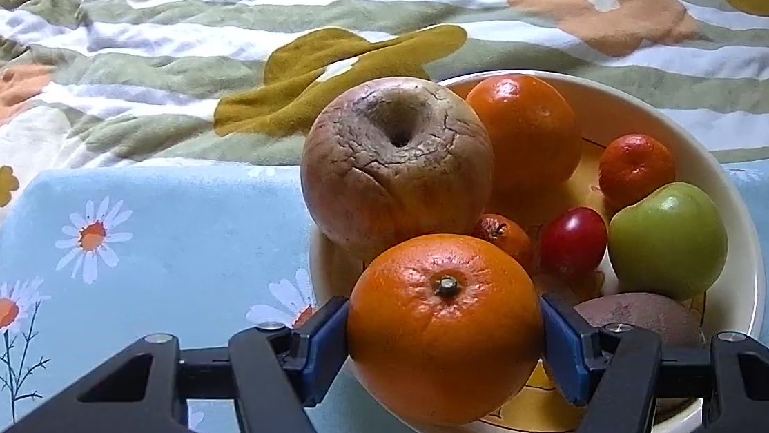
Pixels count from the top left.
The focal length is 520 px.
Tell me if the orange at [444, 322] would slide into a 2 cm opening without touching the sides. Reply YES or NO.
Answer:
NO
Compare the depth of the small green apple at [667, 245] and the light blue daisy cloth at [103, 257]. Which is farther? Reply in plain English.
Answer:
Of the small green apple at [667, 245] and the light blue daisy cloth at [103, 257], the one sitting further away is the light blue daisy cloth.
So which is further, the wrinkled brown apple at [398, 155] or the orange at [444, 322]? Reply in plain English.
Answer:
Given the wrinkled brown apple at [398, 155] and the orange at [444, 322], the farther one from the lens is the wrinkled brown apple.
